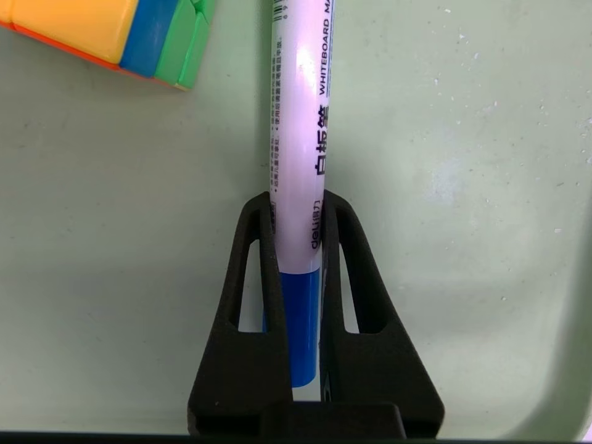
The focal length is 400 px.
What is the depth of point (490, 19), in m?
0.114
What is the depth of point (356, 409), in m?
0.060
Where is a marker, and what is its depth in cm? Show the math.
Position in the image: (299, 154)
Endpoints: (269, 192), (323, 194)
Apparent size = √((323 - 269)² + (194 - 192)²) = 54 px
True size ≈ 1.4 cm
Distance from the camera = focal length · true size / apparent size = 400 · 1.4 / 54 = 10.4 cm
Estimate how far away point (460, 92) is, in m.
0.119
